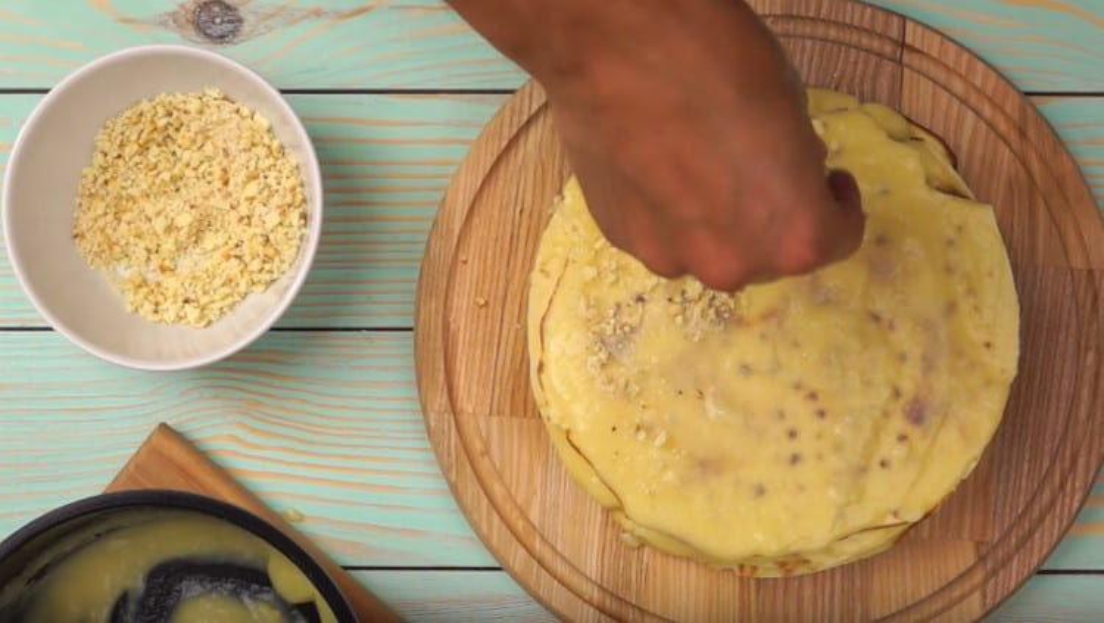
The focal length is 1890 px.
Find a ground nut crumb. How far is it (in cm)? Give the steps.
Location: (189, 208)
Endpoints: (150, 320), (227, 99)
Size in the image = sqrt((227 - 150)**2 + (320 - 99)**2) = 234 px
Physical size ~ 11.4 cm
Distance from the camera = focal length * physical size / size in the image = 1890 * 11.4 / 234 = 92.1 cm
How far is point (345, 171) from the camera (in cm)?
94.6
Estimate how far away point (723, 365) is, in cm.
84.3
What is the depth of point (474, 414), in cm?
90.4
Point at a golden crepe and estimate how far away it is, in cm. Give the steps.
Location: (785, 370)
Endpoints: (560, 454), (1010, 286)
Size in the image = sqrt((1010 - 560)**2 + (454 - 286)**2) = 480 px
Physical size ~ 21.4 cm
Distance from the camera = focal length * physical size / size in the image = 1890 * 21.4 / 480 = 84.3 cm
